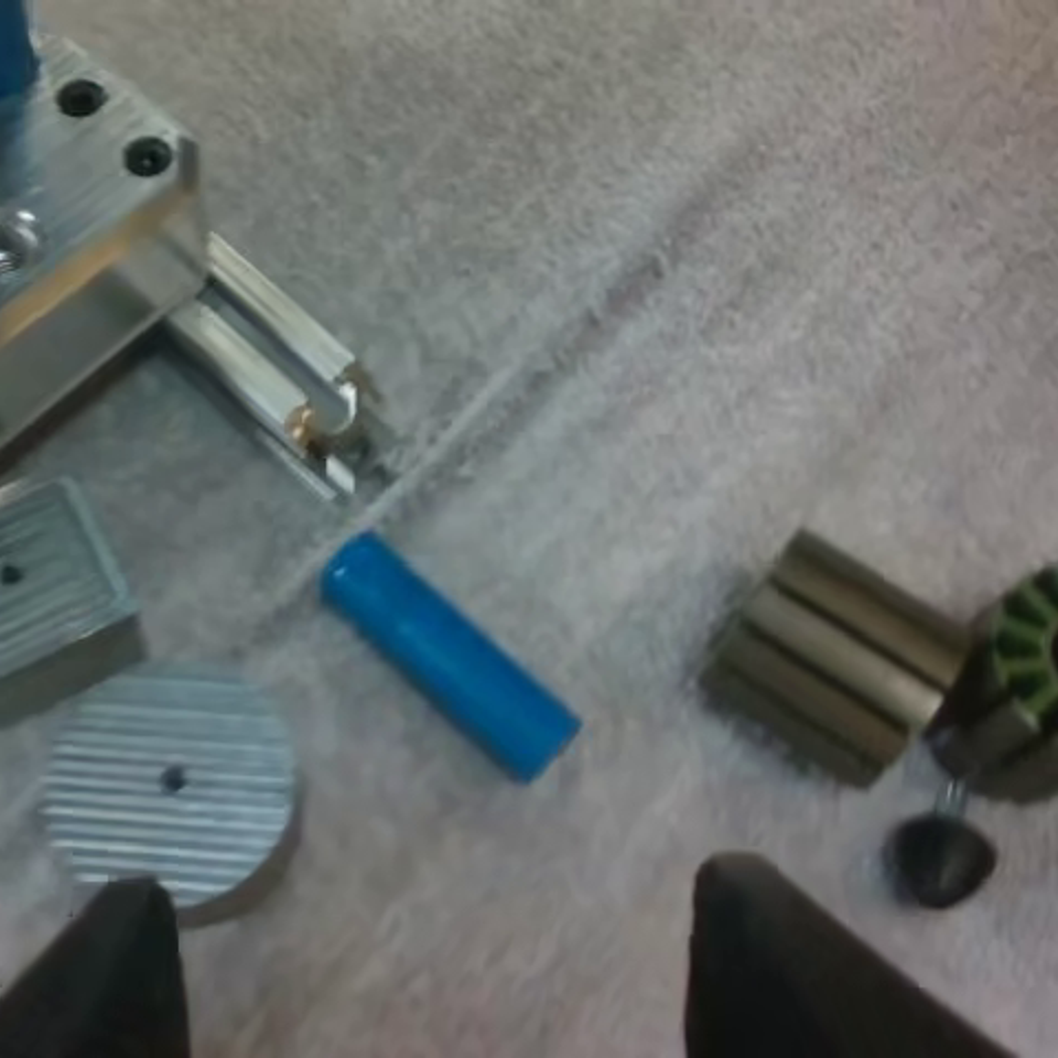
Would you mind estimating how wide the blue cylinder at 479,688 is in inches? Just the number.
0.7

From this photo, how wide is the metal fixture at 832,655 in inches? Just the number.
1.6

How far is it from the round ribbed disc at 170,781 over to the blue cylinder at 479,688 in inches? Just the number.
2.7

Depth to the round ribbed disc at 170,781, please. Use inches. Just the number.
10.3

